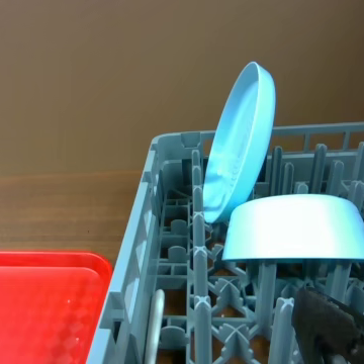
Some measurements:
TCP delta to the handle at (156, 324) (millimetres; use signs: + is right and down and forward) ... [15, 148, 124]
